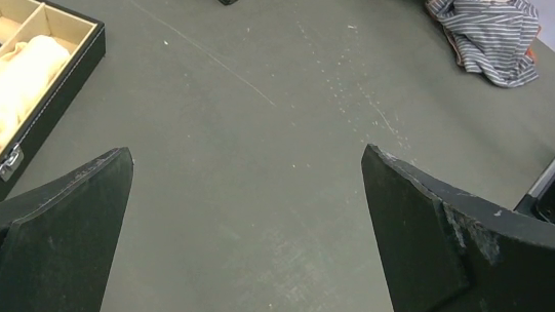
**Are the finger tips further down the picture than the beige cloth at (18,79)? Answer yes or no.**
Yes.

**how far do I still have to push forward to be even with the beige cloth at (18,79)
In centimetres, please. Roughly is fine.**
16 centimetres in the pointing direction.

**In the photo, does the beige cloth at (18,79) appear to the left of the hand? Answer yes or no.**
Yes.

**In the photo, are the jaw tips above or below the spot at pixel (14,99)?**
The jaw tips appear below the spot at pixel (14,99) in the photo.

